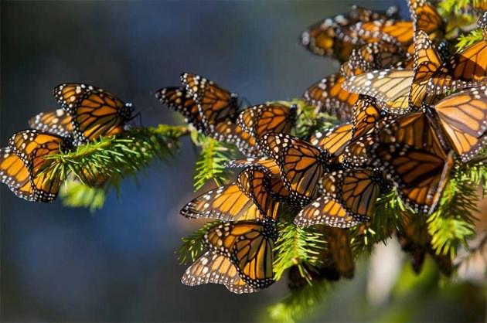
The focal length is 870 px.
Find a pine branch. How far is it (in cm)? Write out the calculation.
Pixel: (110, 161)
Endpoints: (39, 174), (186, 129)
Span in the image = √((186 - 39)² + (174 - 129)²) = 154 px
Actual span ≈ 10.1 cm
Depth = focal length · actual span / span in the image = 870 · 10.1 / 154 = 57.1 cm
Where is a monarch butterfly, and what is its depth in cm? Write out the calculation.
Pixel: (414, 160)
Endpoints: (398, 117), (433, 211)
Span in the image = √((433 - 398)² + (211 - 117)²) = 100 px
Actual span ≈ 5.1 cm
Depth = focal length · actual span / span in the image = 870 · 5.1 / 100 = 44.4 cm
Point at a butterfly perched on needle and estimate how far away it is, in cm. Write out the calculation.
Pixel: (236, 256)
Endpoints: (182, 282), (276, 238)
Span in the image = √((276 - 182)² + (282 - 238)²) = 104 px
Actual span ≈ 6.0 cm
Depth = focal length · actual span / span in the image = 870 · 6.0 / 104 = 50.2 cm
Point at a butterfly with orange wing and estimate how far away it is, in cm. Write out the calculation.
Pixel: (338, 32)
Endpoints: (306, 47), (395, 7)
Span in the image = √((395 - 306)² + (47 - 7)²) = 98 px
Actual span ≈ 7.4 cm
Depth = focal length · actual span / span in the image = 870 · 7.4 / 98 = 65.7 cm
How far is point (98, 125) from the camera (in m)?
0.573
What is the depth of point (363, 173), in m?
0.460
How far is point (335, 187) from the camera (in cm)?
45.3
